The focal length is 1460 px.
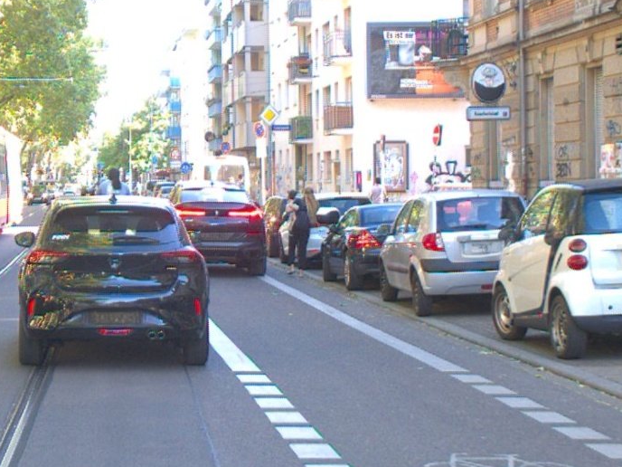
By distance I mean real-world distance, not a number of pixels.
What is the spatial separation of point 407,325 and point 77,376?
6.29m

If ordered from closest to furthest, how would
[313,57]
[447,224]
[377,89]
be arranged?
[447,224], [377,89], [313,57]

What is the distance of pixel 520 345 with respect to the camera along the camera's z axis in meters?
14.8

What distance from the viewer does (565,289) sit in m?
13.6

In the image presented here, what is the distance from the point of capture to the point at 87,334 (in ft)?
39.7

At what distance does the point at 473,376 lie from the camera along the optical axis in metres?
12.6

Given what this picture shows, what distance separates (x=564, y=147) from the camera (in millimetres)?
33118

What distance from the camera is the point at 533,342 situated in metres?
14.9

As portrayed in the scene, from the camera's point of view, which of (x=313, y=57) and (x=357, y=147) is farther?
(x=313, y=57)

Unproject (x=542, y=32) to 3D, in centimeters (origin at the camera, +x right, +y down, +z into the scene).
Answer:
(516, -431, 3352)

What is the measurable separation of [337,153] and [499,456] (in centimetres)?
5431

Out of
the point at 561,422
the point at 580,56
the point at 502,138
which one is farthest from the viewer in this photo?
the point at 502,138

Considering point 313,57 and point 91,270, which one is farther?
point 313,57

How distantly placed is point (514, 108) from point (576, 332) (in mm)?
23104

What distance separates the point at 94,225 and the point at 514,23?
24885mm

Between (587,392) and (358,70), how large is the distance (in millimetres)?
46071

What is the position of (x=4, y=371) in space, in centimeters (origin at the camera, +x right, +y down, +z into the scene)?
(-258, 112, 1221)

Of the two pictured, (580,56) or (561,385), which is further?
(580,56)

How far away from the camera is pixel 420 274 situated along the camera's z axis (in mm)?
18620

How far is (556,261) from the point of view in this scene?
1394 centimetres

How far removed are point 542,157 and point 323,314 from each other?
681 inches

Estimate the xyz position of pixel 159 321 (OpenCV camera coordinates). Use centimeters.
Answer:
(-127, 70, 1221)

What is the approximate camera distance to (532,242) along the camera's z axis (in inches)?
577
